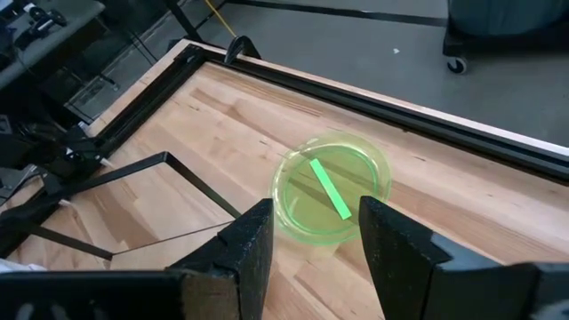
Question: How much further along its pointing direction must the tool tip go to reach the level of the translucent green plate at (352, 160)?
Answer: Approx. 26.2cm.

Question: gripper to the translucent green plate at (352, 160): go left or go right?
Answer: Right.

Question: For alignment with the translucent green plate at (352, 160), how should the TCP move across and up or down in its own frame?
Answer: Right 7.1cm / down 7.8cm.

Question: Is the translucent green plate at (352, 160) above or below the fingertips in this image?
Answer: Above.

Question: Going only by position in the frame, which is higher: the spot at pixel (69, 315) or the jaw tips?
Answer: The jaw tips.

